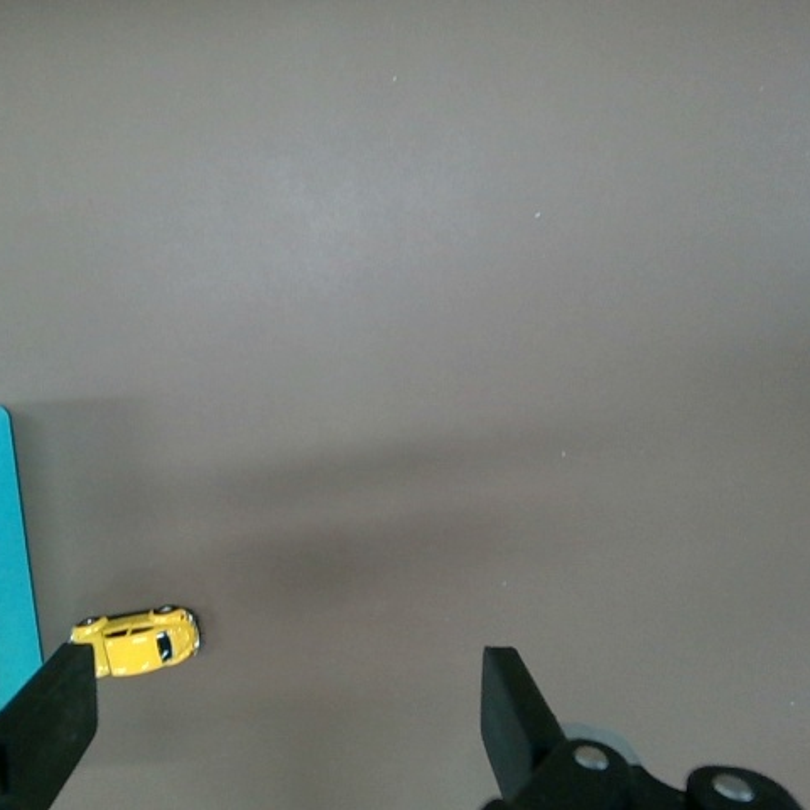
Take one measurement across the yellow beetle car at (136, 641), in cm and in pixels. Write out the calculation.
Actual size ~ 4.7 cm
Edges: (133, 615), (140, 674)
Size in pixels = sqrt((140 - 133)**2 + (674 - 615)**2) = 59 px
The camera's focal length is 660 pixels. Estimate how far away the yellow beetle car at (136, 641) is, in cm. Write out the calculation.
Depth = focal length * actual size / size in pixels = 660 * 4.7 / 59 = 52.6 cm
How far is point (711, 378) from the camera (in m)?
0.529
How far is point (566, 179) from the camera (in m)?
0.499
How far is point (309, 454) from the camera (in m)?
0.539
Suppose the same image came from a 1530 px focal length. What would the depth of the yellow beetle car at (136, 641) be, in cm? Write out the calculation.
Depth = focal length * actual size / size in pixels = 1530 * 4.7 / 59 = 121.9 cm
